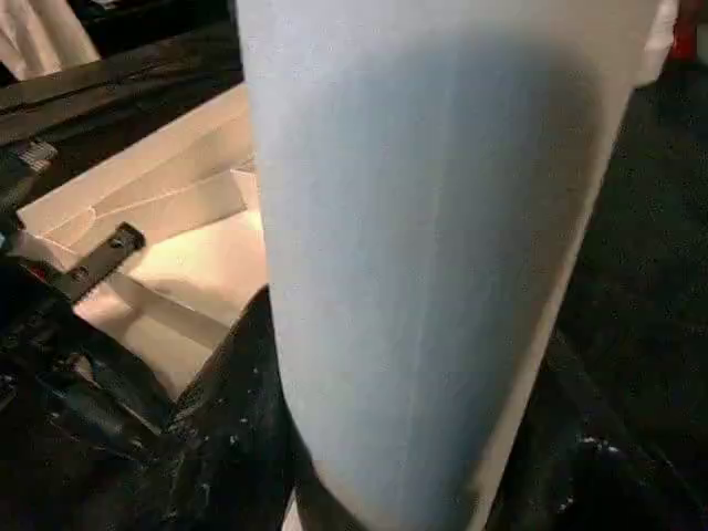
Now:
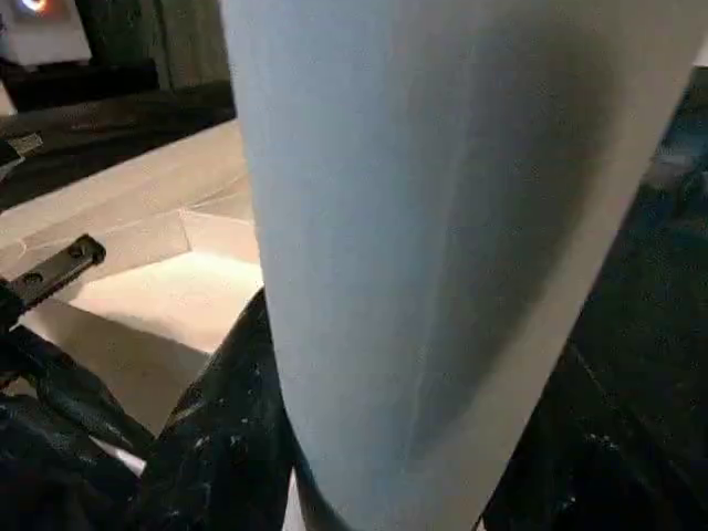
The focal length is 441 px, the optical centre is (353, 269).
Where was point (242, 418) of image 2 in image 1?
on the gripper
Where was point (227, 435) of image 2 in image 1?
on the gripper
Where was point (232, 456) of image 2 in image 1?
on the gripper
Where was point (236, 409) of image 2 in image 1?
on the gripper
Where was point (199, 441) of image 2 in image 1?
on the gripper
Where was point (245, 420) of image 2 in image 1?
on the gripper
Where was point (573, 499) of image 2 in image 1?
on the gripper
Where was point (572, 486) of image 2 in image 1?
on the gripper
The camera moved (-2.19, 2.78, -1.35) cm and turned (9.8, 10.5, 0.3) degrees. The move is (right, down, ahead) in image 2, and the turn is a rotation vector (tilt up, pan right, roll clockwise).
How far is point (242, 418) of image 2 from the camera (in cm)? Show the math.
In image 1: it moves with the camera, so can't triangulate
Estimated depth: about 6.5 cm
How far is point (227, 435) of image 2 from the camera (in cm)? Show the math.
In image 1: it moves with the camera, so can't triangulate
Estimated depth: about 6.2 cm
